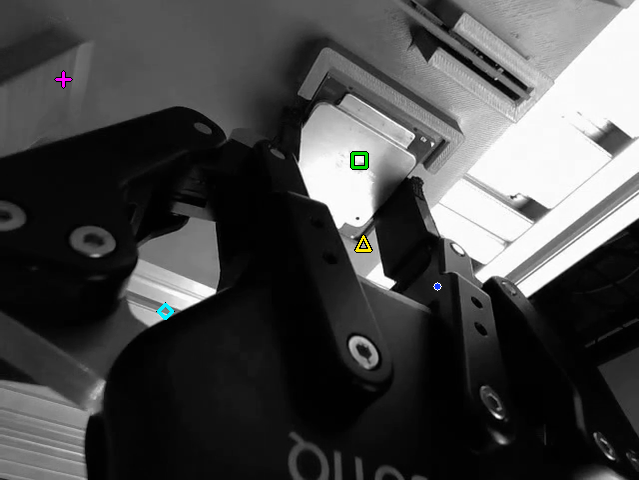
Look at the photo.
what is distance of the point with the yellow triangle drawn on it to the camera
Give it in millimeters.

about 180 mm

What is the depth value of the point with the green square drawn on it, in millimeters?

about 148 mm

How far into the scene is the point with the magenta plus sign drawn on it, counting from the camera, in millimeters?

about 130 mm

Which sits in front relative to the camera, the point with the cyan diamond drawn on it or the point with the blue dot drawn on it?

the point with the blue dot drawn on it

